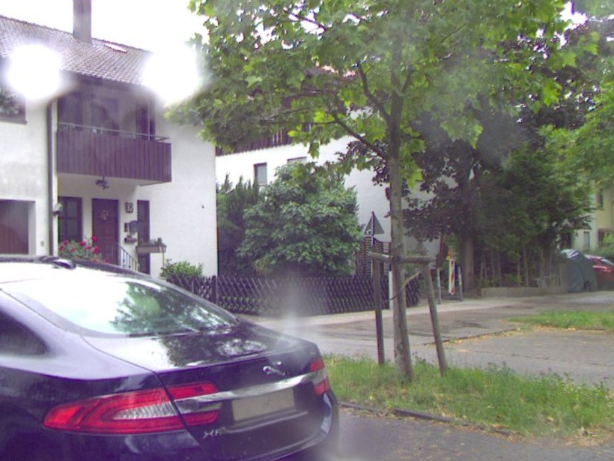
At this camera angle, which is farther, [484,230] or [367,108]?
[484,230]

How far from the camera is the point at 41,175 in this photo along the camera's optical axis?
53.6ft

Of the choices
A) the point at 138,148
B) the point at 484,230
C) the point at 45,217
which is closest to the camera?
the point at 45,217

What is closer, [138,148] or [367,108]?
[367,108]

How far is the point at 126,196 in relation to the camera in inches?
785

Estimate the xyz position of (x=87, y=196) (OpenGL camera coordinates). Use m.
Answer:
(-5.75, 0.89, -18.90)

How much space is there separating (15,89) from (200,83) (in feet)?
31.5

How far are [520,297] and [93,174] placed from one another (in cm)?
1404

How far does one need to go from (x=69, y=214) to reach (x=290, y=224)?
18.8 feet

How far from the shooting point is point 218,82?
7268 millimetres

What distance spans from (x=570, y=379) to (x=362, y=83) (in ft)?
12.9

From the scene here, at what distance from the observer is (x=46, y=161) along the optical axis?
53.8 ft

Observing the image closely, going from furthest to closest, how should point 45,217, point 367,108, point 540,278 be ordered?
point 540,278
point 45,217
point 367,108

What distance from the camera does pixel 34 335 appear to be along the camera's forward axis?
13.9ft

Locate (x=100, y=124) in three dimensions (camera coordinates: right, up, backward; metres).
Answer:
(-5.53, 2.78, -19.52)

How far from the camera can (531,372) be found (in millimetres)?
8897

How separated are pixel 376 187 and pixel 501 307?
10.7 metres

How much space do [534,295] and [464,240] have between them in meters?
3.16

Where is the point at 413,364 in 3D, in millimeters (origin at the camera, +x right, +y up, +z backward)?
(1166, -1485, -9026)

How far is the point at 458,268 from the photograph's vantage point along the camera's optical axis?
28295mm

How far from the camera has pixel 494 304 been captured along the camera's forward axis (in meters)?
22.3

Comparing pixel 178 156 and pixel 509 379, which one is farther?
pixel 178 156

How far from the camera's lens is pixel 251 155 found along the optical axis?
35.0 metres
